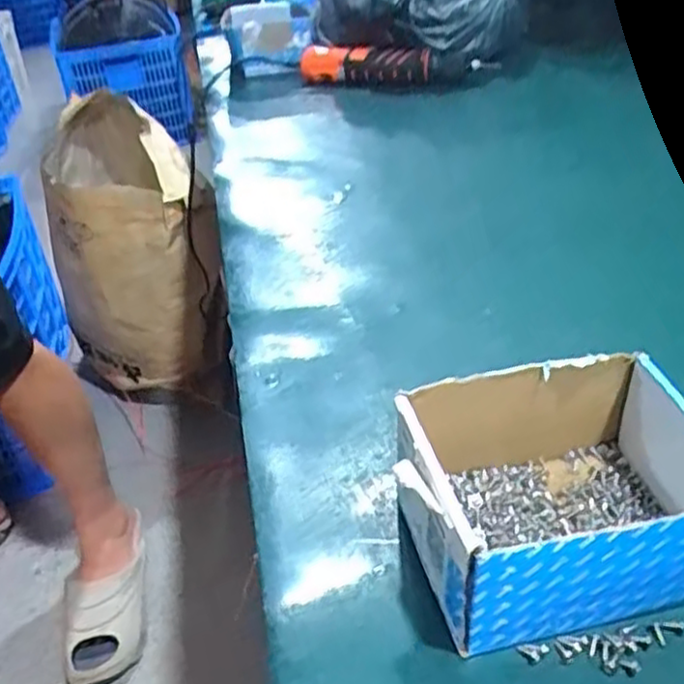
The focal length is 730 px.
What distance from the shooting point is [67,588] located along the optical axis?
114.2cm

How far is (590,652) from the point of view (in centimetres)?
31.9

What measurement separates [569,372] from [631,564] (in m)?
0.10

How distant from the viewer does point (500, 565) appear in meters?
0.29

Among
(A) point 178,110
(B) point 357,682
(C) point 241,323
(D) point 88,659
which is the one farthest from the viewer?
(A) point 178,110

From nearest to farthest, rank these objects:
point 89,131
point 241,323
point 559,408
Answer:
point 559,408
point 241,323
point 89,131

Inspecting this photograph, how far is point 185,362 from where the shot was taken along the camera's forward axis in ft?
4.56

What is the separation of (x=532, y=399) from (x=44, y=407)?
0.79 meters

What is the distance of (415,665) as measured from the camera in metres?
0.32

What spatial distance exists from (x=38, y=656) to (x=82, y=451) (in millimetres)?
327

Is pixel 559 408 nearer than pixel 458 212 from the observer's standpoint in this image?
Yes

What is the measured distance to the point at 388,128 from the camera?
0.80 meters

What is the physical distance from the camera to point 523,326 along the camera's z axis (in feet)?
1.81

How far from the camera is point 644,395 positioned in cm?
36.7

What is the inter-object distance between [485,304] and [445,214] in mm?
132

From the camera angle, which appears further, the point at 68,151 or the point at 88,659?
the point at 68,151

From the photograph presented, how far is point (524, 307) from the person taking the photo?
0.57 meters

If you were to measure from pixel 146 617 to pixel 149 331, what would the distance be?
1.629 feet

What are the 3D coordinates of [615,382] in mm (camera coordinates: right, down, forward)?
(143, 21, 380)

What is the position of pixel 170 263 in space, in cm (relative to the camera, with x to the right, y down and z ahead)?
(-29.1, -13.4, 123.6)

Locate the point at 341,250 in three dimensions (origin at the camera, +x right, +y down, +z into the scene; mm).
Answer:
(0, -76, 607)

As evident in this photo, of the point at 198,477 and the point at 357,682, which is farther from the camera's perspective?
the point at 198,477

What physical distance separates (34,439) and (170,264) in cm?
36.5
